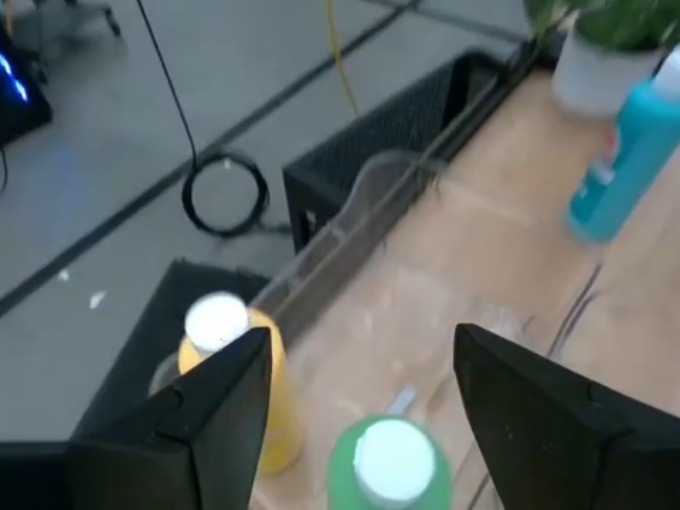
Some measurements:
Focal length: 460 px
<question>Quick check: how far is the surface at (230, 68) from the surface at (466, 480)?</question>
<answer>The distance is about 7.8 ft.</answer>
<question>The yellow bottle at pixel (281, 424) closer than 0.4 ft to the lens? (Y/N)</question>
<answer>N</answer>
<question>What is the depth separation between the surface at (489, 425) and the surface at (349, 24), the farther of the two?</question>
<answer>Close to 8.2 ft.</answer>
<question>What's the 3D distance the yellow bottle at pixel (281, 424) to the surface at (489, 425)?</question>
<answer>Around 0.6 ft, point to point.</answer>
